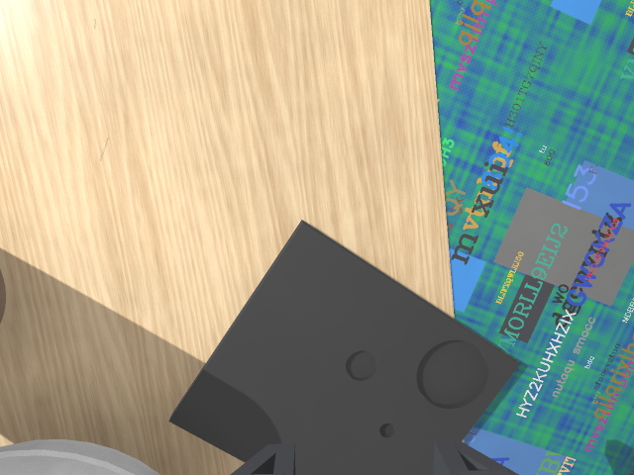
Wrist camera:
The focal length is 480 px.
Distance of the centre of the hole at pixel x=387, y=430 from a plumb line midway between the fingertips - 0.110 metres
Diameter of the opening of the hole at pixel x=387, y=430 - 0.009 metres
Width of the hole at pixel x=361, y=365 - 0.018 metres
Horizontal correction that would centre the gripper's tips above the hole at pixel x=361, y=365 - 0.066 metres
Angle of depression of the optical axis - 79°
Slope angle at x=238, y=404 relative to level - 0°
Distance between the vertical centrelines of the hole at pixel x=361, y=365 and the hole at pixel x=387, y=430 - 0.044 metres
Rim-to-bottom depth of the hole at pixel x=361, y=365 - 0.004 metres
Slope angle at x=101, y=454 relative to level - 72°
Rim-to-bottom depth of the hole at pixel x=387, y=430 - 0.004 metres
